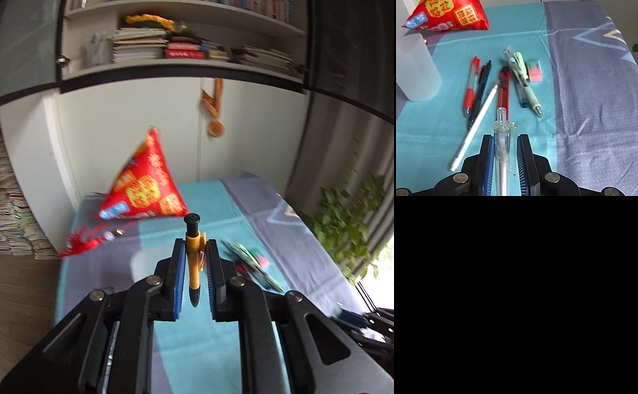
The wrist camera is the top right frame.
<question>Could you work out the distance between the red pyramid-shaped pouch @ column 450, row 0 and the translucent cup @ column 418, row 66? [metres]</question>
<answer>0.20 m</answer>
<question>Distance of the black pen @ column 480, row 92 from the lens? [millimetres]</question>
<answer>293 mm</answer>
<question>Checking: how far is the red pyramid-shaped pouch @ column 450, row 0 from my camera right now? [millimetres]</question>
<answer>376 mm</answer>
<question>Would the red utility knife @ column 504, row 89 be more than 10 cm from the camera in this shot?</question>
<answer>Yep</answer>
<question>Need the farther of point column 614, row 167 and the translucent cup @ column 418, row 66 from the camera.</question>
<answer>The translucent cup @ column 418, row 66</answer>
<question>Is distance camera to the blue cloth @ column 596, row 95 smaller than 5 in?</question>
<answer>Nope</answer>
